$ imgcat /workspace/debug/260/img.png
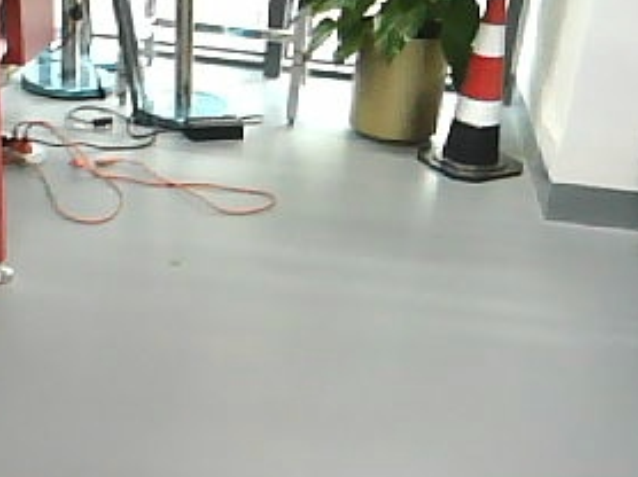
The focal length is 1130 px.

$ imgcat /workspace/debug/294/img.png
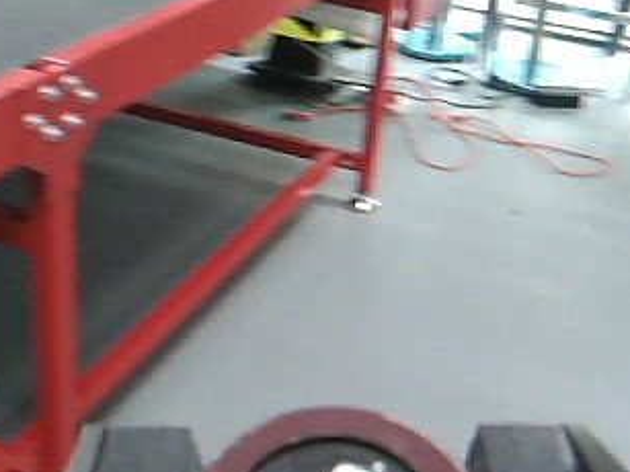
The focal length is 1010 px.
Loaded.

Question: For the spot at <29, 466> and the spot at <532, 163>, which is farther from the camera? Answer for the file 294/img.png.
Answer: The spot at <532, 163>.

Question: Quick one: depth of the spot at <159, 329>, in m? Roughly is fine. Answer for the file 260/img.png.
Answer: 2.3 meters.

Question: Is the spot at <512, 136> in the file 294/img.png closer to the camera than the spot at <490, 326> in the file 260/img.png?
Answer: No.

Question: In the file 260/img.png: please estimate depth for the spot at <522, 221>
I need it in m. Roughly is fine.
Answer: 3.0 meters.

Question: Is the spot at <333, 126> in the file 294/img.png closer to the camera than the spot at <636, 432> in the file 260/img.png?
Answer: No.

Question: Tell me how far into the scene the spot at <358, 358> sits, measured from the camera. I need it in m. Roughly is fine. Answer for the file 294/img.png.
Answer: 2.0 meters.

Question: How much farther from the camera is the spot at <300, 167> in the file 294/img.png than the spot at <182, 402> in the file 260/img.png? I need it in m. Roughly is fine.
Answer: 0.6 meters.

